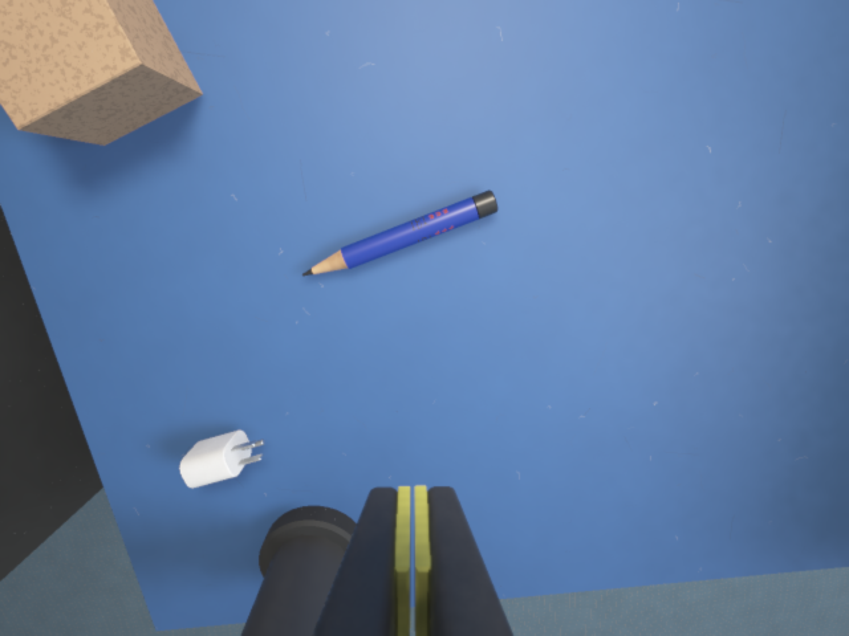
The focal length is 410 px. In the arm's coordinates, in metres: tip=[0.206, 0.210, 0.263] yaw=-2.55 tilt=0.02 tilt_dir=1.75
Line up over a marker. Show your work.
Marker: pixel (410, 233)
Where the gripper would land: (415, 290)
Error right in the picture ~ -0.003 m
Error up in the picture ~ 0.042 m
Picture right, in the arm's axes = (cos(yaw), sin(yaw)) = (cos(-2.55), sin(-2.55)) = (-0.830, -0.558)
Picture up, in the arm's axes = (-sin(yaw), cos(yaw)) = (0.558, -0.830)
Move = error right * picture right + error up * picture up = -0.003 * (-0.830, -0.558) + 0.042 * (0.558, -0.830) = (0.026, -0.033) m
Goal = tip + move = (0.206, 0.210) + (0.026, -0.033) = (0.232, 0.177) m
Length of the move = sqrt(0.026**2 + (-0.033)**2) = 0.042 m
Lined up before the move (within 0.02 m)? 0.042 >= 0.02, so no
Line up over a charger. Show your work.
Charger: pixel (218, 459)
Where the gripper would land: (415, 290)
Error right in the picture ~ -0.143 m
Error up in the picture ~ -0.117 m
Picture right, in the arm's axes = (cos(yaw), sin(yaw)) = (cos(-2.55), sin(-2.55)) = (-0.830, -0.558)
Picture up, in the arm's axes = (-sin(yaw), cos(yaw)) = (0.558, -0.830)
Move = error right * picture right + error up * picture up = -0.143 * (-0.830, -0.558) + (-0.117) * (0.558, -0.830) = (0.053, 0.177) m
Goal = tip + move = (0.206, 0.210) + (0.053, 0.177) = (0.259, 0.387) m
Length of the move = sqrt(0.053**2 + 0.177**2) = 0.185 m
Lined up before the move (within 0.02 m)? 0.185 >= 0.02, so no
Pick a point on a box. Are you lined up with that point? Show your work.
Box: pixel (89, 68)
Where the gripper would land: (415, 290)
Error right in the picture ~ -0.163 m
Error up in the picture ~ 0.127 m
Picture right, in the arm's axes = (cos(yaw), sin(yaw)) = (cos(-2.55), sin(-2.55)) = (-0.830, -0.558)
Picture up, in the arm's axes = (-sin(yaw), cos(yaw)) = (0.558, -0.830)
Move = error right * picture right + error up * picture up = -0.163 * (-0.830, -0.558) + 0.127 * (0.558, -0.830) = (0.206, -0.014) m
Goal = tip + move = (0.206, 0.210) + (0.206, -0.014) = (0.412, 0.196) m
Length of the move = sqrt(0.206**2 + (-0.014)**2) = 0.206 m
Lined up (within 0.02 m)? 0.206 >= 0.02, so no
